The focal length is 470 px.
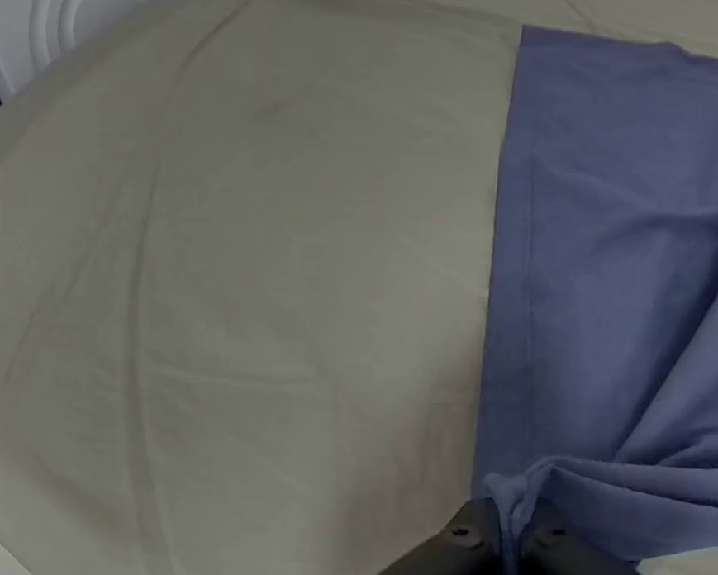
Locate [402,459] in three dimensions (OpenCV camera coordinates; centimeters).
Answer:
(1.4, 6.5, 17.0)

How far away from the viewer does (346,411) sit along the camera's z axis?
7.38 inches

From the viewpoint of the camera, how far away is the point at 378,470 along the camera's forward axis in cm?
16.9

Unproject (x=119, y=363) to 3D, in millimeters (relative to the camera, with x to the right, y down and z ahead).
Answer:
(-127, 37, 230)

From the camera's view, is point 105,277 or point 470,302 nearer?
point 470,302

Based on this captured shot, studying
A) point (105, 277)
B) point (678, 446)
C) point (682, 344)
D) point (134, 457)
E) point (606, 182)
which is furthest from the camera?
point (105, 277)

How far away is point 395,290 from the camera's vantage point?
22.1 centimetres

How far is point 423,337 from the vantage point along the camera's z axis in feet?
0.661

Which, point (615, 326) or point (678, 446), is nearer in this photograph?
point (678, 446)

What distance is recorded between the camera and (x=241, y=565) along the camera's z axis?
15.7cm

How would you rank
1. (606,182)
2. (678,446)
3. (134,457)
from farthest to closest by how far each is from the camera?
(606,182)
(134,457)
(678,446)

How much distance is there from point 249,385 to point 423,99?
23.6 cm

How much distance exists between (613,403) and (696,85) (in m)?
0.305

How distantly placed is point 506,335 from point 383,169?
0.136 m

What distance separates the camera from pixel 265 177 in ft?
0.989

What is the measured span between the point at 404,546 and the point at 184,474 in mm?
97

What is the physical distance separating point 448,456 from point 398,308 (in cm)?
7.3

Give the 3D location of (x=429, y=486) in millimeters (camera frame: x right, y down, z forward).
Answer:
(23, 72, 161)

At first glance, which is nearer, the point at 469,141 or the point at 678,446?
the point at 678,446

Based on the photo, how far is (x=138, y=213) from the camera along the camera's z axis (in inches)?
12.26

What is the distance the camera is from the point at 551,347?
183mm

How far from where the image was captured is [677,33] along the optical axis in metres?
0.377

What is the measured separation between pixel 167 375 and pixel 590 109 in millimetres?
311
